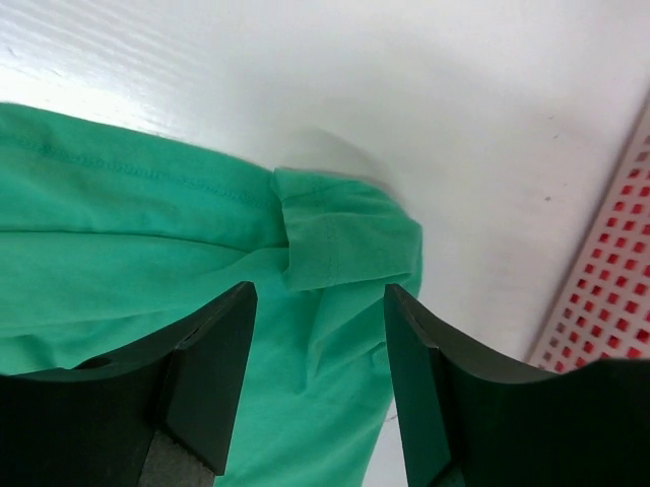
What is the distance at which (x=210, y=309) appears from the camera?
4.41 inches

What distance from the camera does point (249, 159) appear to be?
0.199m

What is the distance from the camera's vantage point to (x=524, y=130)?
0.236 metres

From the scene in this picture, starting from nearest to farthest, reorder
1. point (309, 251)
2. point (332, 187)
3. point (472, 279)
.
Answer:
point (309, 251) → point (332, 187) → point (472, 279)

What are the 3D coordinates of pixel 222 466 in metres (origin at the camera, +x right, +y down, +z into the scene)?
(-0.031, 0.063, 0.111)

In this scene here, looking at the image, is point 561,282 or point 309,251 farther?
point 561,282

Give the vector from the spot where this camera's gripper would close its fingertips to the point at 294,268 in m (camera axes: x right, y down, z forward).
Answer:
(-0.010, -0.008, 0.015)

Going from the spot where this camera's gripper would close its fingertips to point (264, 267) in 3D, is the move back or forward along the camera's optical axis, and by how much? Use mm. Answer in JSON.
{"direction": "forward", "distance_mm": 39}

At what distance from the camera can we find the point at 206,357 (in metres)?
0.096

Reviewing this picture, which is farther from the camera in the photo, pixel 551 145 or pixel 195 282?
pixel 551 145

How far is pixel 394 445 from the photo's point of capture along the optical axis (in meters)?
0.275

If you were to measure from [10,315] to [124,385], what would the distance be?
163 mm

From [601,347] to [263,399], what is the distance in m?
0.192

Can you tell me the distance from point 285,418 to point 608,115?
0.276 meters

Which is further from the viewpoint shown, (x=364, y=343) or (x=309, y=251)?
(x=364, y=343)

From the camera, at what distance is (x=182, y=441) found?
0.081 metres

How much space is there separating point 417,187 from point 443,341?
0.149 m

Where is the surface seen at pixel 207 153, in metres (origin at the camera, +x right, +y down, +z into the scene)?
(-0.061, -0.042, 0.191)

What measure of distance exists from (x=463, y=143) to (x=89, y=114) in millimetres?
190

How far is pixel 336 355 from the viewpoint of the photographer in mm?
229

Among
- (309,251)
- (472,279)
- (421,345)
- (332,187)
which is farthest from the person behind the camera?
(472,279)

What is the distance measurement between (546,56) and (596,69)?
38mm

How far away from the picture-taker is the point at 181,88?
0.598 feet

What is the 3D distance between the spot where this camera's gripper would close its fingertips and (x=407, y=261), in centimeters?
4.9

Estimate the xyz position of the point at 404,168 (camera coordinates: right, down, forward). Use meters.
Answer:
(0.039, -0.040, 0.222)

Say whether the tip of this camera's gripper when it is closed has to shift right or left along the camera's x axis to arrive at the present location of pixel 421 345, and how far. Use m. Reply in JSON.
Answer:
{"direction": "right", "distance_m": 0.025}

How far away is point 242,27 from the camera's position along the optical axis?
18.2cm
